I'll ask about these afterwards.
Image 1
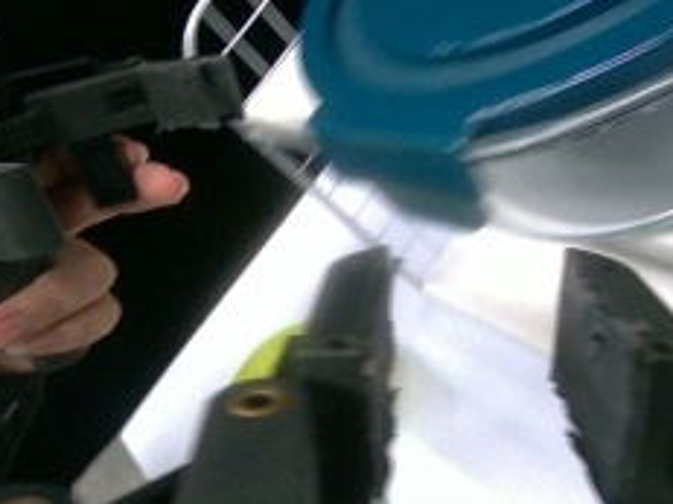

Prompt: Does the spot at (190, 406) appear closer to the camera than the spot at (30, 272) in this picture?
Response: no

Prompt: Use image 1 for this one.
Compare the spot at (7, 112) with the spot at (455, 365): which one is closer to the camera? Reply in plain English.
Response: The spot at (7, 112) is in front.

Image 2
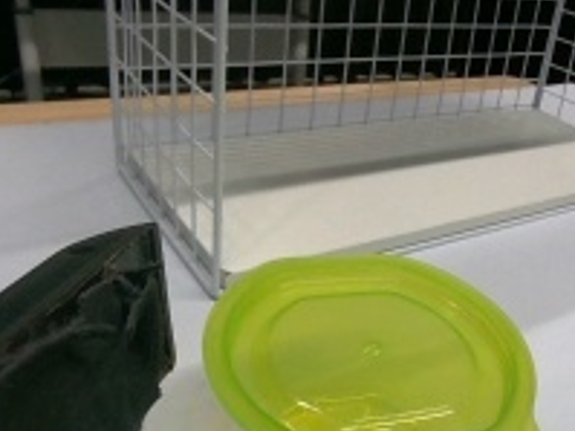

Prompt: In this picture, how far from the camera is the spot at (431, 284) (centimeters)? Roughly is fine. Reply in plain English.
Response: Approximately 23cm.

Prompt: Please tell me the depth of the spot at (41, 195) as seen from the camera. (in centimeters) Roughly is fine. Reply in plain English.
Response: The depth is 40cm.

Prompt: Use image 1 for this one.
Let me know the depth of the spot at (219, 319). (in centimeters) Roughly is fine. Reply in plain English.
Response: Maybe 62cm.

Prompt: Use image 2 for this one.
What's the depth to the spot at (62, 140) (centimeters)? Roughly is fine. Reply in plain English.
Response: About 48cm.

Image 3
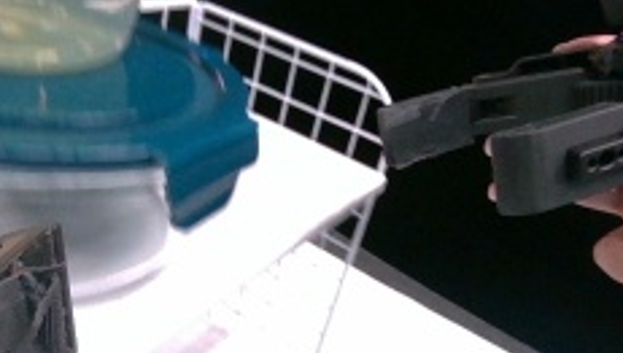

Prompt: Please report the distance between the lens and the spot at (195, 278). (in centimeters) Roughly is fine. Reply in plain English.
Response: It's about 22cm away.

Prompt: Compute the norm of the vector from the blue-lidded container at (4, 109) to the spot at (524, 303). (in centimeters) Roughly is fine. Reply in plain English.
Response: ~135cm

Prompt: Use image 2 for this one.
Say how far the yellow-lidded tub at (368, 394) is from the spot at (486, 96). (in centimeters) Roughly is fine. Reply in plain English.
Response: It comes to 54cm.

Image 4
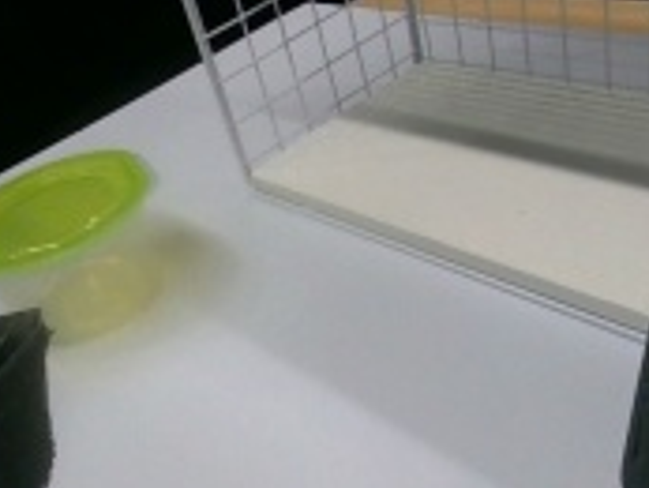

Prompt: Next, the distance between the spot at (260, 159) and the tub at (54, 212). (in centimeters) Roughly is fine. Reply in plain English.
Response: I'd say 16cm.

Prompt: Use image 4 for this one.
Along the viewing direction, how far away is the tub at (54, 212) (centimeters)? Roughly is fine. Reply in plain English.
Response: Its depth is about 40cm.

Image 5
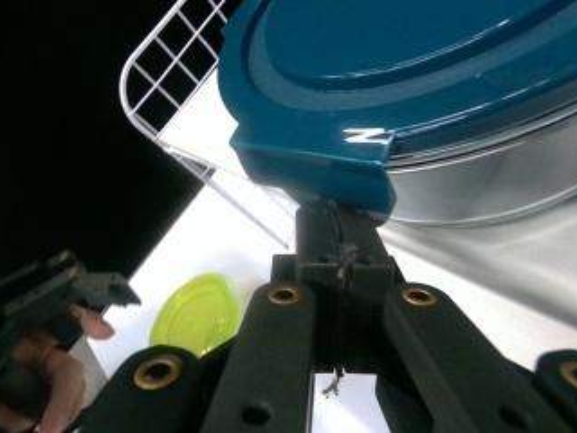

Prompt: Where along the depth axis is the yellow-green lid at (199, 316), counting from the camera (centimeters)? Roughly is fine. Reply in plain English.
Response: Somewhere near 38cm.

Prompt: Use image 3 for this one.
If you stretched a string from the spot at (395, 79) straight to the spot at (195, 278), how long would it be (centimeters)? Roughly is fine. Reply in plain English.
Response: Best guess: 108cm.

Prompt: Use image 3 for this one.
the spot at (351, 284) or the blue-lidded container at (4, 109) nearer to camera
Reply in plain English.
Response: The nearer one is the blue-lidded container at (4, 109).

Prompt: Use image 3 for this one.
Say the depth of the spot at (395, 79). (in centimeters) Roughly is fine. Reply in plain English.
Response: Estimated at 126cm.

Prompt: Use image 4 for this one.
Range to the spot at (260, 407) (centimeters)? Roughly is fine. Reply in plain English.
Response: Approximately 34cm.

